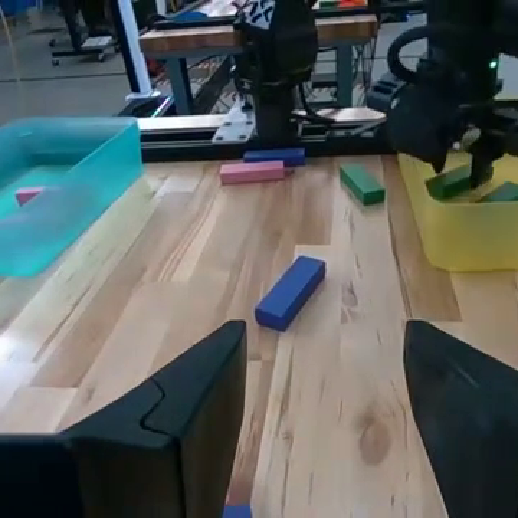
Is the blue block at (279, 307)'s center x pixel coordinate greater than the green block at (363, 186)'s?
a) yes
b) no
b) no
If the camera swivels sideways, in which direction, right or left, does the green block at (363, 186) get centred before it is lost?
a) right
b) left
a) right
